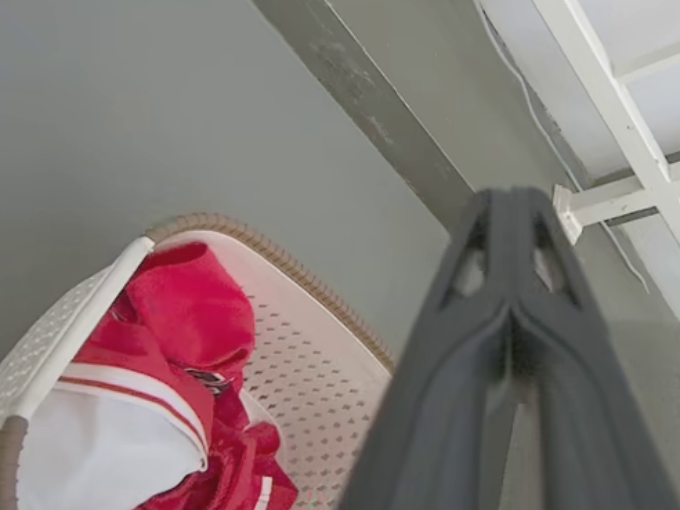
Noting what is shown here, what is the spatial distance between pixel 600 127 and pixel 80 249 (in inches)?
32.45

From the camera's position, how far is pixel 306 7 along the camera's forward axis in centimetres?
70.6

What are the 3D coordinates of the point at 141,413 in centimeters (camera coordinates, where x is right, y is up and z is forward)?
(-11.1, -9.0, 43.3)

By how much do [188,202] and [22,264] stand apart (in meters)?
0.144

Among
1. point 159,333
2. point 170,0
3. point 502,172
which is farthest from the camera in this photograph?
point 502,172

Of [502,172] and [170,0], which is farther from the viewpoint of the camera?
[502,172]

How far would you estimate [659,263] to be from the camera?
1.208 m

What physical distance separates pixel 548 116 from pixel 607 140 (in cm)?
11.1

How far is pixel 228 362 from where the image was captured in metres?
0.494

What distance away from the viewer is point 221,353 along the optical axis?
48.4 cm

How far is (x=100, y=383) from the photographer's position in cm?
42.4

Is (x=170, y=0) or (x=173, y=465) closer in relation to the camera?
(x=173, y=465)

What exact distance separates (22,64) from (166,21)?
0.478 feet

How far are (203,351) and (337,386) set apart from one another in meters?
0.135

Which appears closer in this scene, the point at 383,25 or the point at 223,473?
the point at 223,473

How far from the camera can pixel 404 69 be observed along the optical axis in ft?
2.544

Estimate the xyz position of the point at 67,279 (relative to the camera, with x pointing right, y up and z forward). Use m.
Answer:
(-0.188, -0.015, 0.527)

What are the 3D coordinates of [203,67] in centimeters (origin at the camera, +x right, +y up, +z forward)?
(-12.7, 17.8, 65.7)

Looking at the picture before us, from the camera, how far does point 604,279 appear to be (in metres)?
1.054

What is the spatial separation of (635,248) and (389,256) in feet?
2.092

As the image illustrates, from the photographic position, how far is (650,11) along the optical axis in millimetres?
943

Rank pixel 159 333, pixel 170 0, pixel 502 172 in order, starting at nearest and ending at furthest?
pixel 159 333 → pixel 170 0 → pixel 502 172

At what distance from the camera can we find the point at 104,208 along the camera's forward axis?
55.9 cm
